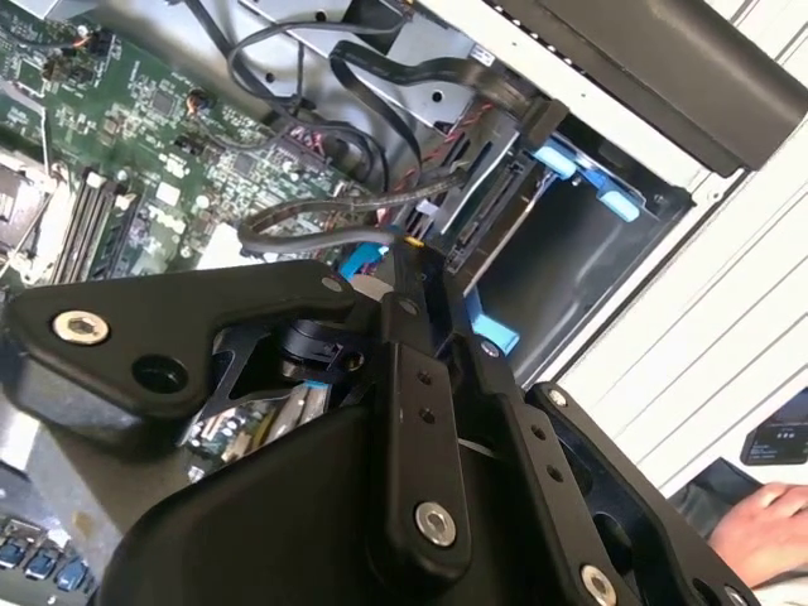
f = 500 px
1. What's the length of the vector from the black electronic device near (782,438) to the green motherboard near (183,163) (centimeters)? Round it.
About 67cm
